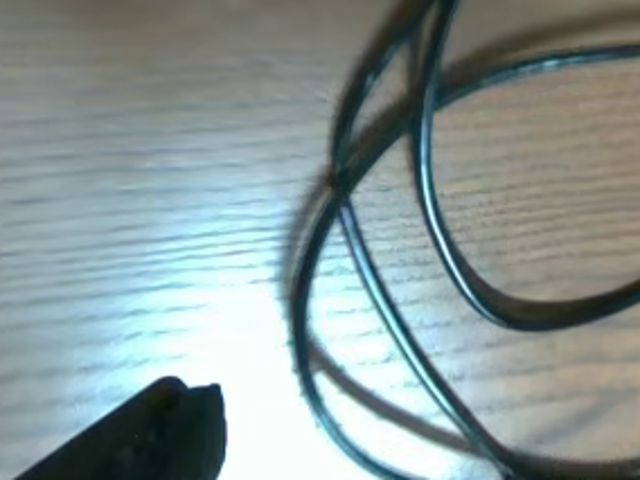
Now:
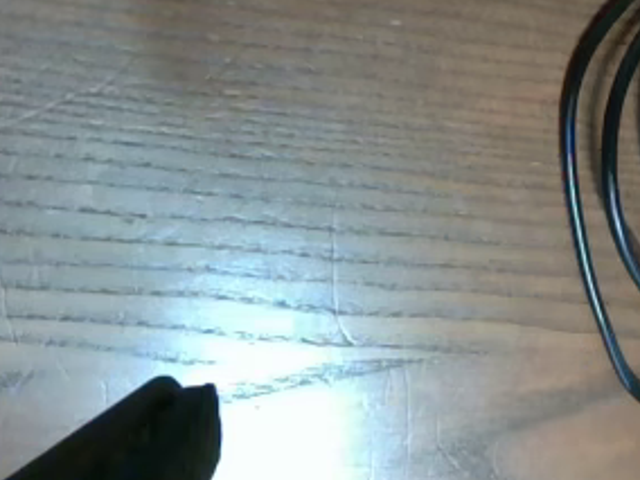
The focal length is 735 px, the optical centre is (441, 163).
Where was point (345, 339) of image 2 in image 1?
out of view
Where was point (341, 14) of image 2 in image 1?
[24, 130]
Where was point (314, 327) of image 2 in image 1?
out of view
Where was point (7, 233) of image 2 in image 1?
out of view
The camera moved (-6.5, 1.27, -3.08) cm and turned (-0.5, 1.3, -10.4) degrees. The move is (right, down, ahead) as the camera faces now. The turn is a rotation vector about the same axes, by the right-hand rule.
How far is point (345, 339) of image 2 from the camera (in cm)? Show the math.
Same point in image 1: out of view, so can't triangulate
Estimated depth ≈ 21.1 cm
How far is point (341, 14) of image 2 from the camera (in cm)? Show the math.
Same point in image 1: (24, 130)
Lens distortion: small
Without the rotation = (24, 130) rotated by (0.5, -1.3, 10.4) degrees = (15, 46)
Parallax in x = 15 - 341 = -326 px
Pixels from centre = 15 - 441 = -426 px
Depth = (focal length · move right - pixels from centre · move ahead) / parallax = (735 · (-6.5) - (-426) · (-3.08)) / (-326) = (-4777.5 - 1312.08) / (-326) = -6089.58 / (-326) = 18.7 cm
